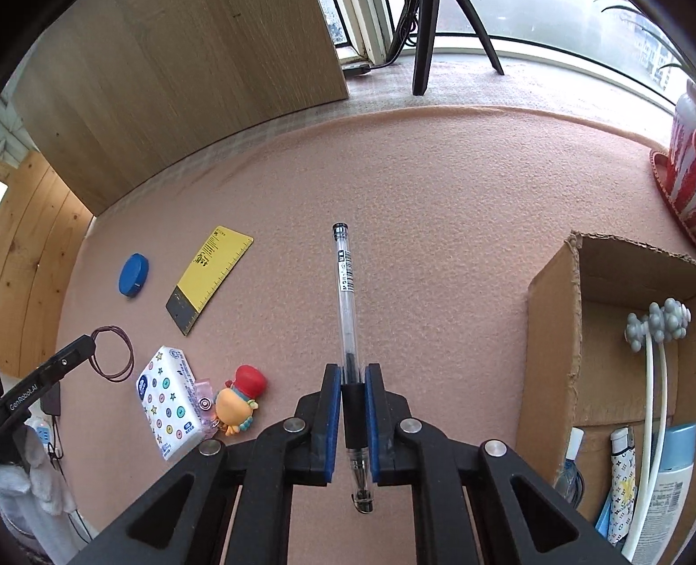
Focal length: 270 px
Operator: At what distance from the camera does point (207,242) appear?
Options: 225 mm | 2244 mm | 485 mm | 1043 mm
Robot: 225 mm
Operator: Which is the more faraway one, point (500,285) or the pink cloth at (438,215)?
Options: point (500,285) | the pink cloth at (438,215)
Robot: the pink cloth at (438,215)
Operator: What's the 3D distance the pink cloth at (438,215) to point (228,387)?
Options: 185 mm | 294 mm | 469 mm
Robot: 185 mm
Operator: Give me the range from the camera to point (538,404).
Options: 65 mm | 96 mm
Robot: 96 mm
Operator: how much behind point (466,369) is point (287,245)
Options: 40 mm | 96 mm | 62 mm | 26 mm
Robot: 62 mm
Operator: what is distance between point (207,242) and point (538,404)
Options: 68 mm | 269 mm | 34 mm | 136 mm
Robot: 269 mm
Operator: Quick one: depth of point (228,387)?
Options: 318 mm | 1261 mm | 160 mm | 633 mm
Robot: 160 mm
